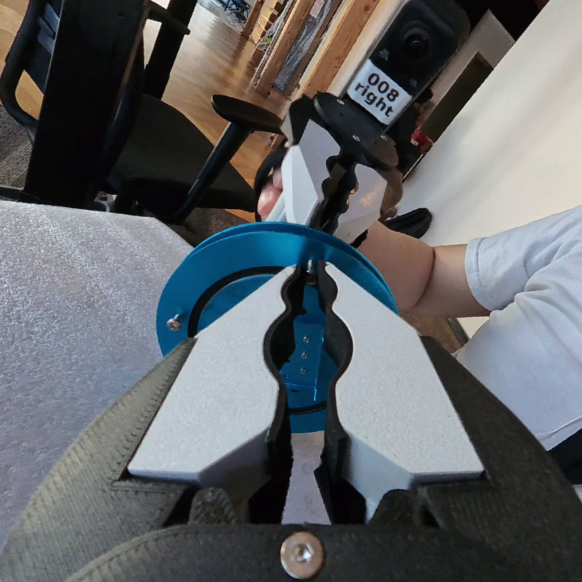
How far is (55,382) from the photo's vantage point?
174 mm

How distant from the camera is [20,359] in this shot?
0.571 feet

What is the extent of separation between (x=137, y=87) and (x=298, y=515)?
0.767 metres

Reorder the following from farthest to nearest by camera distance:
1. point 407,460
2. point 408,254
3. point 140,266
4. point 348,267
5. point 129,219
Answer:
point 408,254
point 129,219
point 140,266
point 348,267
point 407,460

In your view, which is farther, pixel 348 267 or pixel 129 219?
pixel 129 219

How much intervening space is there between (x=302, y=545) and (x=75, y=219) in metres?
0.292

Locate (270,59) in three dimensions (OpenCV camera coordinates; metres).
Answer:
(-0.245, -2.985, 4.846)

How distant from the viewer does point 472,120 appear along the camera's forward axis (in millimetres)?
3308

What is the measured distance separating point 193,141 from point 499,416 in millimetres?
1280

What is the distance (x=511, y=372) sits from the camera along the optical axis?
0.319 metres

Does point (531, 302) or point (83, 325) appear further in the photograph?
point (531, 302)

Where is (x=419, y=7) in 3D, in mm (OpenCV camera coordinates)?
(74, -160, 208)

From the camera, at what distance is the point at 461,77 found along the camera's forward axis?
488.7cm

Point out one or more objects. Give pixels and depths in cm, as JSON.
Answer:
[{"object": "blue hub block", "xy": [305, 355], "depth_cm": 17.3}, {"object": "blue wheel", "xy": [255, 256], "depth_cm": 16.0}]

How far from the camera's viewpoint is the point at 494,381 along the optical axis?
1.074 ft

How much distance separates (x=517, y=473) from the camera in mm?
60

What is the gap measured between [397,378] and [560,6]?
4.274m

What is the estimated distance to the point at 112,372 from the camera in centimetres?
19.3
